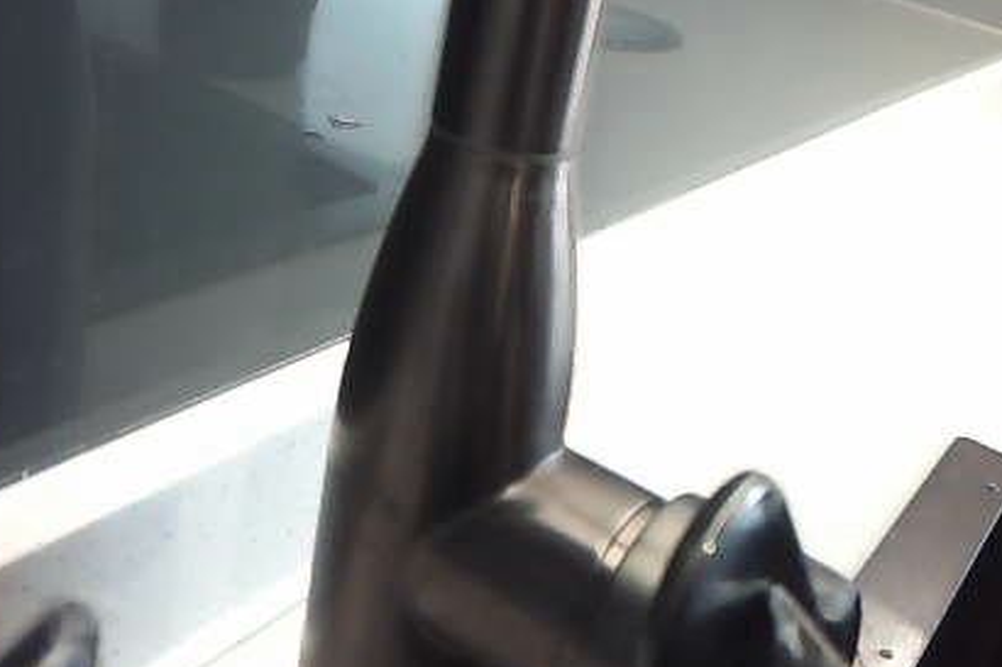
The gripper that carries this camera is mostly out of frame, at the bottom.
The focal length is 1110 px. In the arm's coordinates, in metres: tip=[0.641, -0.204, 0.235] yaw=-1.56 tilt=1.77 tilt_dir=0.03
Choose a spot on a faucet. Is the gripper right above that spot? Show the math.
Faucet: pixel (492, 568)
Where the gripper would land: below the image
Gap right in the image ≈ 0.007 m
Gap up in the image ≈ 0.071 m
Image right, in the arm's axes = (cos(yaw), sin(yaw)) = (cos(-1.56), sin(-1.56)) = (0.011, -1.000)
Image up, in the arm's axes = (-sin(yaw), cos(yaw)) = (1.000, 0.011)
Move = gap right × image right + gap up × image up = 0.007 × (0.011, -1.000) + 0.071 × (1.000, 0.011) = (0.071, -0.006) m
New position = tip + move = (0.641, -0.204) + (0.071, -0.006) = (0.712, -0.210) m
Distance to move = √(0.071² + (-0.006)²) = 0.071 m
Lined up (within 0.02 m)? 0.071 ≥ 0.02, so no
